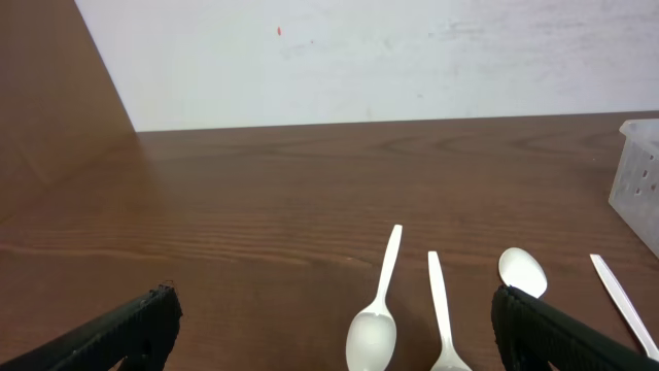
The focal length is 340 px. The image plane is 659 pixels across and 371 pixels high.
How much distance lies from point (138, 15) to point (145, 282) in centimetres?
48.7

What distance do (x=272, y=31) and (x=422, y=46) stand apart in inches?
9.74

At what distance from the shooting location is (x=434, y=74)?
549 mm

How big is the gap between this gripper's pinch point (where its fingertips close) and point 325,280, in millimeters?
231

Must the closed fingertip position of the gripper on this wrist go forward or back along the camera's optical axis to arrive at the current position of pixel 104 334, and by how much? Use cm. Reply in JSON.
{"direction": "back", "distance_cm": 2.7}

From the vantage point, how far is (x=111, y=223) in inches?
17.49

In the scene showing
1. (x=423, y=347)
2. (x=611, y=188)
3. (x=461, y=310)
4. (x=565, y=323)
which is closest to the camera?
(x=565, y=323)

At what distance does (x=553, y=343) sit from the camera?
0.07 metres

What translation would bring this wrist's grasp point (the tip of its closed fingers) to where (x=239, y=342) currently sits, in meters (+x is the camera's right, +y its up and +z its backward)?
(-0.076, -0.095, -0.179)

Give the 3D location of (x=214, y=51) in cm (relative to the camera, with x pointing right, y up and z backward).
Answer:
(-20.8, 24.0, -59.0)

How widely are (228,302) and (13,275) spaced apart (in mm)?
274

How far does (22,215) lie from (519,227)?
66.8 centimetres

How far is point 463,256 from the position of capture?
0.32m

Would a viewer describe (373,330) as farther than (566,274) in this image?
No

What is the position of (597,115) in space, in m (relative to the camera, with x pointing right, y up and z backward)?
(0.427, 0.113, -0.532)

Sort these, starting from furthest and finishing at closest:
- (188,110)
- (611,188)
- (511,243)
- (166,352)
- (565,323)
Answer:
(188,110) → (611,188) → (511,243) → (166,352) → (565,323)

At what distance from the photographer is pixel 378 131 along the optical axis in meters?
0.58

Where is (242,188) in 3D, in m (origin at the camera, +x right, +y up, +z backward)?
(-0.128, -0.002, -0.478)

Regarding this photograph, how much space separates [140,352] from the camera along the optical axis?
83 millimetres

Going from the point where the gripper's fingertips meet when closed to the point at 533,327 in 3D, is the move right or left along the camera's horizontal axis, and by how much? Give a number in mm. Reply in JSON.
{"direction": "right", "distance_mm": 46}

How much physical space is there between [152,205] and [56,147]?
24.9 cm

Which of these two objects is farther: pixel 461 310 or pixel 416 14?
pixel 416 14

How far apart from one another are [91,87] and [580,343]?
2.540 feet

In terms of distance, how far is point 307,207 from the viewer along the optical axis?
0.42m

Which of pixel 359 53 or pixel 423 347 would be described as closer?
pixel 423 347

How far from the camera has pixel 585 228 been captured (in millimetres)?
335

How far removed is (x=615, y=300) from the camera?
0.863ft
